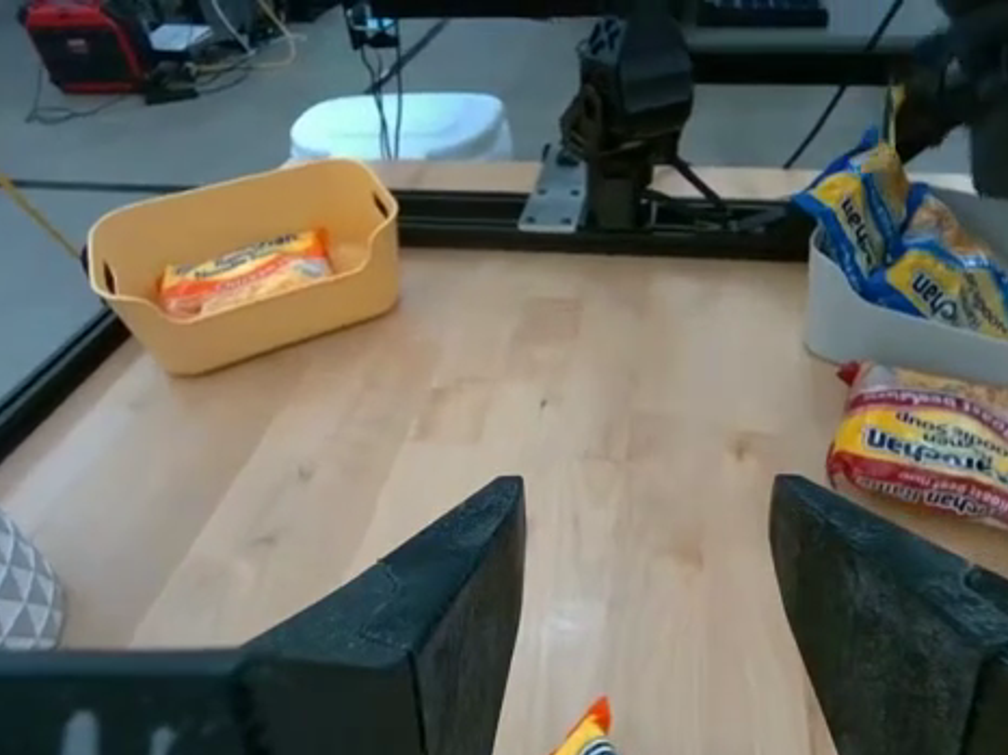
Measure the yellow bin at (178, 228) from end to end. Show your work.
Real size ≈ 18.9 cm
Edge pixels: (106, 302), (396, 234)
Size in the image = √((396 − 106)² + (302 − 234)²) = 298 px
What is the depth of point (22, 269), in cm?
219.7
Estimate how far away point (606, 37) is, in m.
0.517
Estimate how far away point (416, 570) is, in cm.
7.4
